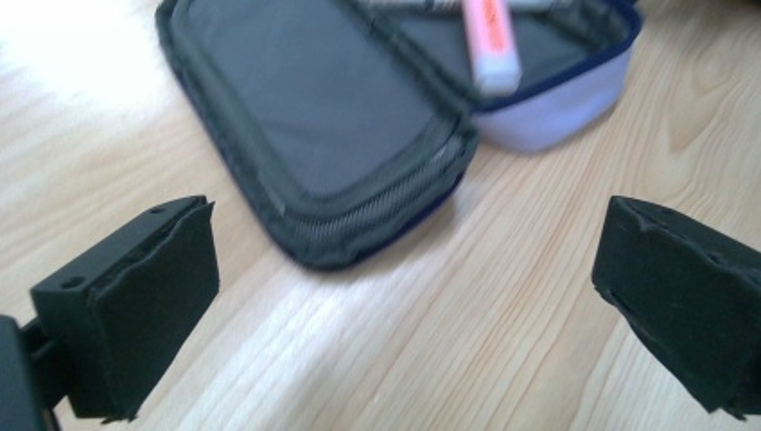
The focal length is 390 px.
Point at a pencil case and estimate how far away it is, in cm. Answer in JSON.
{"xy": [341, 110], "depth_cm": 19.1}
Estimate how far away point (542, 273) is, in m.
0.177
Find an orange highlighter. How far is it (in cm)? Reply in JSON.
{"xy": [496, 61], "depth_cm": 21.6}
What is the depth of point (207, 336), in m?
0.161
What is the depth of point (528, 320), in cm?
16.6
